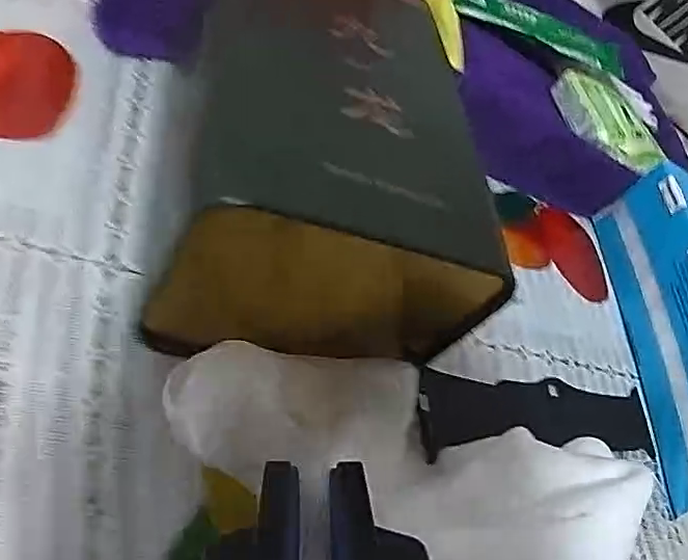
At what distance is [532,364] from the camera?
9.04 inches

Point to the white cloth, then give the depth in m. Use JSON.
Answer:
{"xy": [290, 408], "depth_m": 0.148}

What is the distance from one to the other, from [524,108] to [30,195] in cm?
19.5

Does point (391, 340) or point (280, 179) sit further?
point (391, 340)

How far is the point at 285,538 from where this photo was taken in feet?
0.305

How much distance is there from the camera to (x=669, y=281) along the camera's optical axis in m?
0.258

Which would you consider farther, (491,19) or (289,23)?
(491,19)

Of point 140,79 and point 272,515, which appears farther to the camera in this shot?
point 140,79

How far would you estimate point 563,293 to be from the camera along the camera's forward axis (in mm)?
267

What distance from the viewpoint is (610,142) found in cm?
33.1

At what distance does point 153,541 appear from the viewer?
0.129 metres

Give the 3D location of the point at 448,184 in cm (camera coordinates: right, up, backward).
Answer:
(2.5, 2.3, -14.8)

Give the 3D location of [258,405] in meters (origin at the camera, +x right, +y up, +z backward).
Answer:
(-0.020, -0.029, -0.146)

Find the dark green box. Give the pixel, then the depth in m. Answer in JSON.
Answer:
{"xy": [341, 159], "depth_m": 0.134}

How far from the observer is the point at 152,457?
14.1 cm

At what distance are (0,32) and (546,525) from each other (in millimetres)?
224

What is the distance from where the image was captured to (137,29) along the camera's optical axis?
204mm

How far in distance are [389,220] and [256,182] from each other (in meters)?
0.029

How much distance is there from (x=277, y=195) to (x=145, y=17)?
0.408ft
